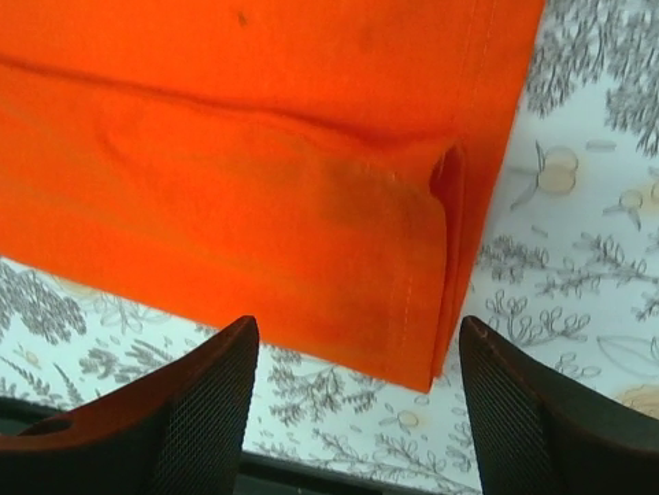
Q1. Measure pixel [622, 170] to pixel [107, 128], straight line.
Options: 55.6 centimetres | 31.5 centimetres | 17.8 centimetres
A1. 17.8 centimetres

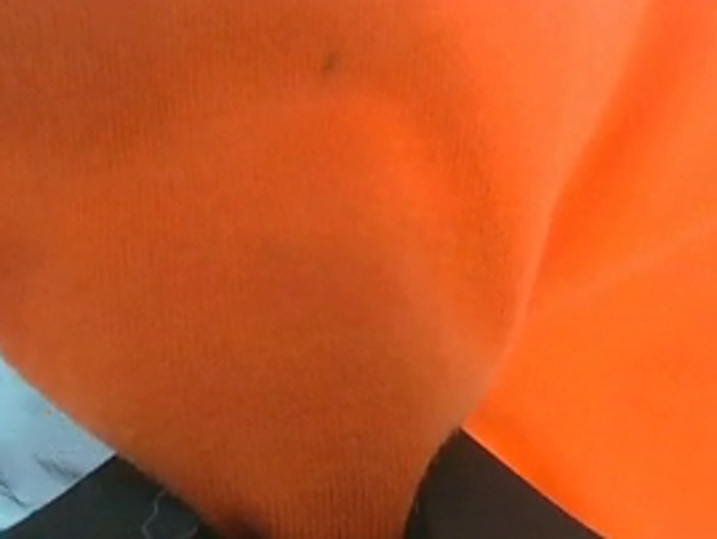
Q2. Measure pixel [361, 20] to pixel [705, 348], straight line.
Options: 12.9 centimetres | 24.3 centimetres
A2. 12.9 centimetres

